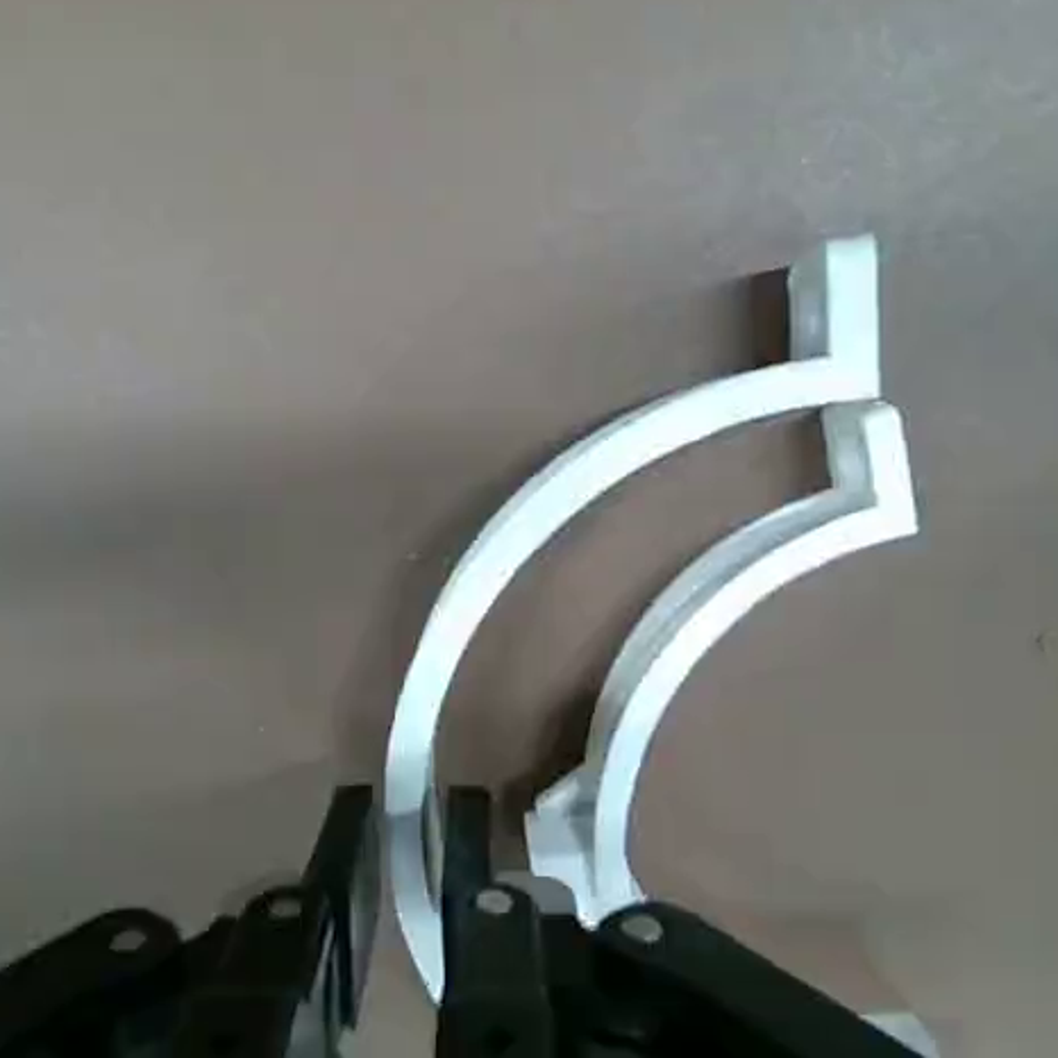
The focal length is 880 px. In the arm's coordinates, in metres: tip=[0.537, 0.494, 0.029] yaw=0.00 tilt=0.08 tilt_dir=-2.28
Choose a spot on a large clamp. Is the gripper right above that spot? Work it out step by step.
Large clamp: at (541, 523)
Where the gripper would land: (417, 824)
Offset right in the picture ≈ 0.022 m
Offset up in the picture ≈ 0.053 m
Picture right, in the arm's axes = (cos(yaw), sin(yaw)) = (cos(0.00), sin(0.00)) = (1.000, 0.000)
Picture up, in the arm's axes = (-sin(yaw), cos(yaw)) = (0.000, 1.000)
Move = offset right × picture right + offset up × picture up = 0.022 × (1.000, 0.000) + 0.053 × (0.000, 1.000) = (0.022, 0.053) m
New position = tip + move = (0.537, 0.494) + (0.022, 0.053) = (0.559, 0.547) m
Length of the move = √(0.022² + 0.053²) = 0.057 m
Lined up (within 0.02 m)? 0.057 ≥ 0.02, so no
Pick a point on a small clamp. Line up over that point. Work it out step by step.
Small clamp: at (700, 614)
Where the gripper would land: (417, 824)
Offset right in the picture ≈ 0.049 m
Offset up in the picture ≈ 0.037 m
Picture right, in the arm's axes = (cos(yaw), sin(yaw)) = (cos(0.00), sin(0.00)) = (1.000, 0.000)
Picture up, in the arm's axes = (-sin(yaw), cos(yaw)) = (0.000, 1.000)
Move = offset right × picture right + offset up × picture up = 0.049 × (1.000, 0.000) + 0.037 × (0.000, 1.000) = (0.049, 0.037) m
New position = tip + move = (0.537, 0.494) + (0.049, 0.037) = (0.586, 0.531) m
Length of the move = √(0.049² + 0.037²) = 0.061 m
Lined up before moving (within 0.02 m)? 0.061 ≥ 0.02, so no
